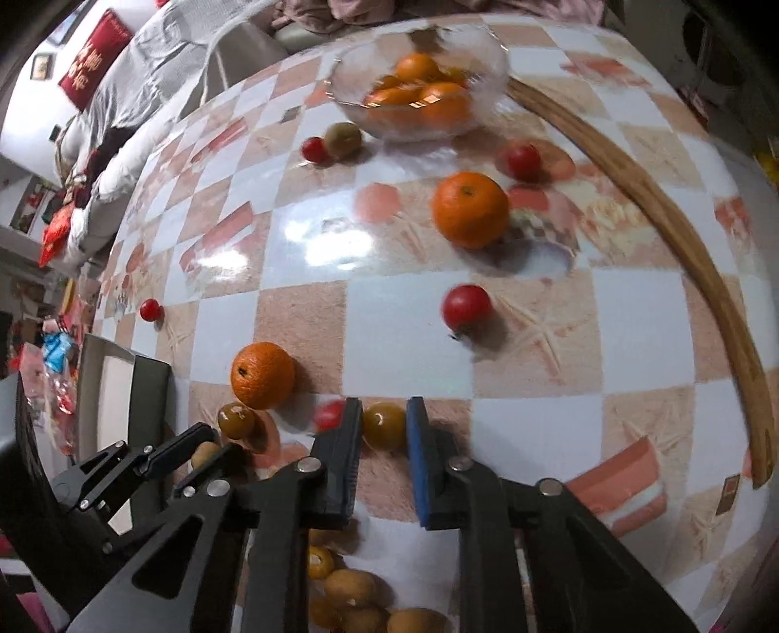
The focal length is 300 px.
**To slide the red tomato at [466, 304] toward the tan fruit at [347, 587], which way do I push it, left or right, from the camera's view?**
left

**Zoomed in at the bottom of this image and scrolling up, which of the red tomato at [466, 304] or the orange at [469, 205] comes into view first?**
the red tomato

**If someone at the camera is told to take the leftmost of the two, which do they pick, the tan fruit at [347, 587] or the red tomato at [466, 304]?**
the tan fruit

